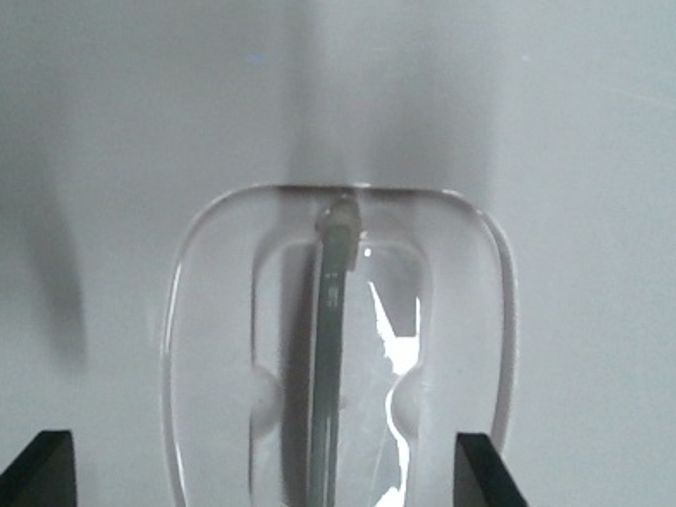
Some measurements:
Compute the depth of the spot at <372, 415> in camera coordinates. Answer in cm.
21.0 cm
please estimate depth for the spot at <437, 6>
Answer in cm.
17.4 cm
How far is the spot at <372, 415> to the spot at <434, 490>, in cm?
3.5 cm
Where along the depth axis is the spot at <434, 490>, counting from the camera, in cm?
22.1 cm
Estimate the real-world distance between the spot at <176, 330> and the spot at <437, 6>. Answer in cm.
11.8 cm
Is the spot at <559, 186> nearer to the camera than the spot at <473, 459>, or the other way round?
the spot at <473, 459>
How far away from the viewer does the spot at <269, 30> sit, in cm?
17.2 cm
